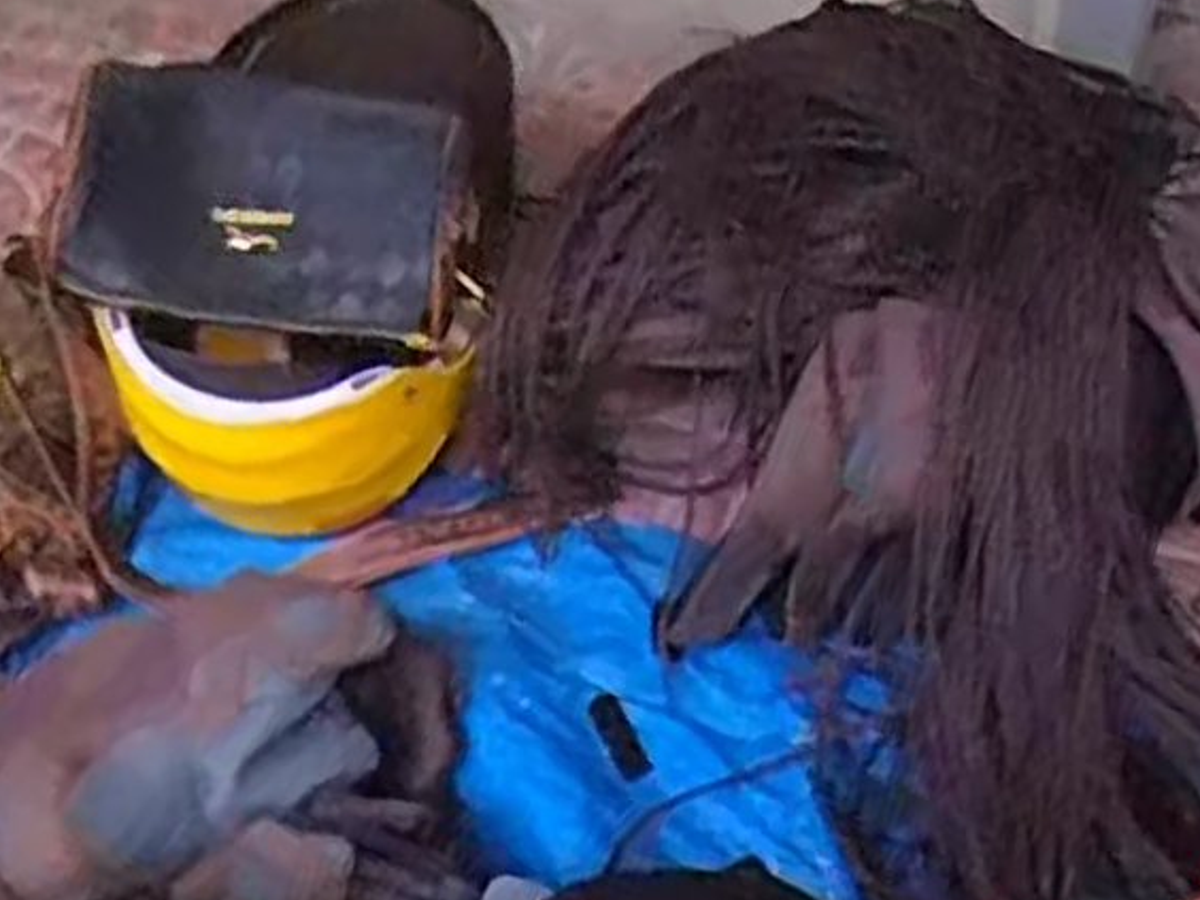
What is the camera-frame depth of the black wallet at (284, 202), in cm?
89.6
